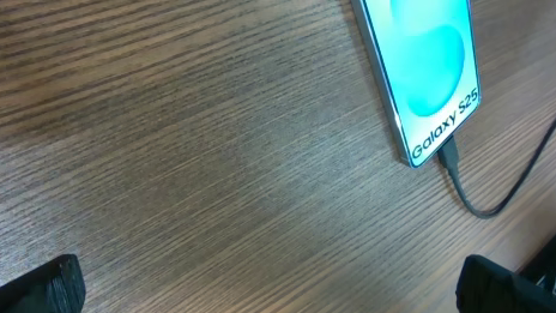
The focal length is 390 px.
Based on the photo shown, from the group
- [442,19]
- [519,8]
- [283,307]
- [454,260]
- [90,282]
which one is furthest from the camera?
[454,260]

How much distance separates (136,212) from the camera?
14.6 cm

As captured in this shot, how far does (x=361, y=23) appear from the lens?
0.570 ft

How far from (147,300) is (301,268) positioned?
0.084 meters

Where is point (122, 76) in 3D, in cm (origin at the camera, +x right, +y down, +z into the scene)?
(-5.1, -2.6, 12.5)

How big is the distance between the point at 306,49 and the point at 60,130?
0.324 ft

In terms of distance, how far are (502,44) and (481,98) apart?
0.038m

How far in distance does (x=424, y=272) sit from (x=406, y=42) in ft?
0.636

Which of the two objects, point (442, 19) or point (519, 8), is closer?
point (442, 19)

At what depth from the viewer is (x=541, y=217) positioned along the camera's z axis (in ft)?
1.414

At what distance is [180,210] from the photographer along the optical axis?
6.15 inches

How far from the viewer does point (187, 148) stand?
14.8 cm

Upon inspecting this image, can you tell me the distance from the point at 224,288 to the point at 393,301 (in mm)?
159

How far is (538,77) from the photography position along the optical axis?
30.7cm

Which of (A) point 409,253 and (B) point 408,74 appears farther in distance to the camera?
(A) point 409,253

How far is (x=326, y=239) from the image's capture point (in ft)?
0.714

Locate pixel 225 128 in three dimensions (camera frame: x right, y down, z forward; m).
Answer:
(-0.021, -0.011, 0.155)

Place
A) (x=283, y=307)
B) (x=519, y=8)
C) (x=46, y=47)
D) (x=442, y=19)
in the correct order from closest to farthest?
(x=46, y=47), (x=442, y=19), (x=283, y=307), (x=519, y=8)

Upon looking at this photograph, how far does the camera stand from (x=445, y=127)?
0.233 metres

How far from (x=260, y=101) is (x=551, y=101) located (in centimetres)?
30.7

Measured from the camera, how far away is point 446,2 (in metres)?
0.193

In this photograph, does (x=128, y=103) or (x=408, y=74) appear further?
(x=408, y=74)

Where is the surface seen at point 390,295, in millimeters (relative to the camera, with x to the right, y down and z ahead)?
(81, 100, 285)
